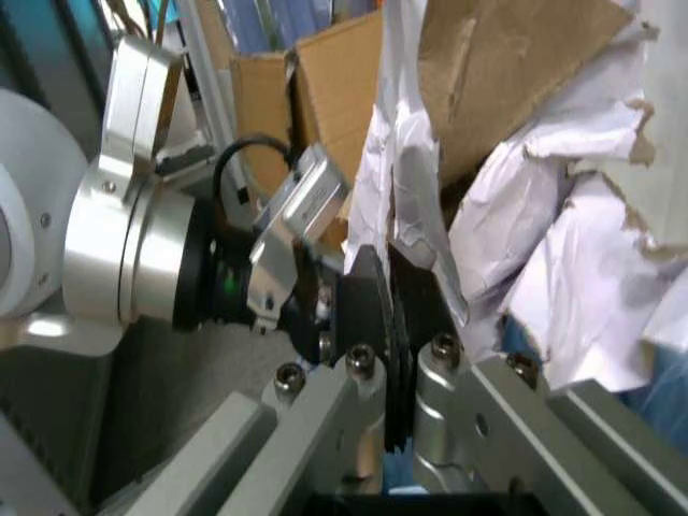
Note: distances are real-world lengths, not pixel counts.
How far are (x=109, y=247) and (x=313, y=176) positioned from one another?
0.108 metres

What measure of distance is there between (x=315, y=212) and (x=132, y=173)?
0.312 ft

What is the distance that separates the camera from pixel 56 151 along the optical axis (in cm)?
17.2

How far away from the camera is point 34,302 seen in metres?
0.173

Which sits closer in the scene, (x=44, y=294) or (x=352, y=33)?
(x=44, y=294)

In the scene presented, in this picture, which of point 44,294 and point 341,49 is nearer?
point 44,294

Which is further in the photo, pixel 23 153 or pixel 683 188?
pixel 683 188

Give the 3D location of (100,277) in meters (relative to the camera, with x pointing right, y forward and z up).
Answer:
(-0.122, 0.174, -0.006)

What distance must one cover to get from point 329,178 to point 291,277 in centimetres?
4.8

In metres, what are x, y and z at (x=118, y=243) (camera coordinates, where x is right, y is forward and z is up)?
(-0.112, 0.174, 0.007)

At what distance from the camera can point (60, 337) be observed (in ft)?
0.624

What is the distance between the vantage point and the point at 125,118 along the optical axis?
0.166 m

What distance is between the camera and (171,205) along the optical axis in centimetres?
18.9

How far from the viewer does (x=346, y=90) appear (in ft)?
1.327

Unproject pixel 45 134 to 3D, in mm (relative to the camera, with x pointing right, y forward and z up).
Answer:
(-146, 170, 47)

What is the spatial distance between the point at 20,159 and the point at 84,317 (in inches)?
2.54

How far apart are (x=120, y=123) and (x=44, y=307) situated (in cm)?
8.7

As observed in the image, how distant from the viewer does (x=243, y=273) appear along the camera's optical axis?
19.9 centimetres

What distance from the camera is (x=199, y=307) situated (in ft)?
0.641

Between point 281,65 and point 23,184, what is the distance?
299 mm

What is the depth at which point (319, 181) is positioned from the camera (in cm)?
19.6
